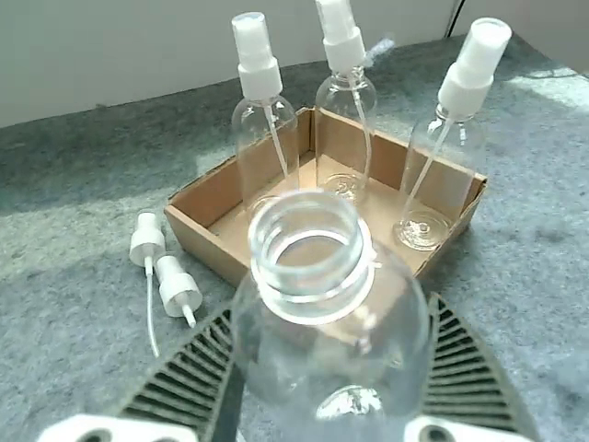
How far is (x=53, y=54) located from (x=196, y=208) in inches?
9.50

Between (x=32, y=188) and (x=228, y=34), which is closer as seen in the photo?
(x=32, y=188)

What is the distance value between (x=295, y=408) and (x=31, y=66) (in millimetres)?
439

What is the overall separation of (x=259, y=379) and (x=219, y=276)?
7.52 inches

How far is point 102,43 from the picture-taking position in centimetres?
40.4

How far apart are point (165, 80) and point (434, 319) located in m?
0.425

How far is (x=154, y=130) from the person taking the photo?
0.407 m

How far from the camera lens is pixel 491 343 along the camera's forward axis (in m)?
0.242

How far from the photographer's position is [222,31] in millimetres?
436

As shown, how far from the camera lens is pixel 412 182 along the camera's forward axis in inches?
10.08

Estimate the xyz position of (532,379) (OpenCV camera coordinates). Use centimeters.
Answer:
(12.4, 8.7, 22.8)

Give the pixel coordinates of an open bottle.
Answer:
(317, 312)

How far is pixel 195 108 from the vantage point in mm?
435

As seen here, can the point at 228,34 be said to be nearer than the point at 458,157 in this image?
No

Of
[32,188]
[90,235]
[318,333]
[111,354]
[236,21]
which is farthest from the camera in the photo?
[32,188]

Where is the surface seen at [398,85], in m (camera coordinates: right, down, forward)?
(0.102, -0.149, 0.454)

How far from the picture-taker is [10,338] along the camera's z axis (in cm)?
25.5

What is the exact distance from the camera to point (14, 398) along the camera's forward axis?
229 mm
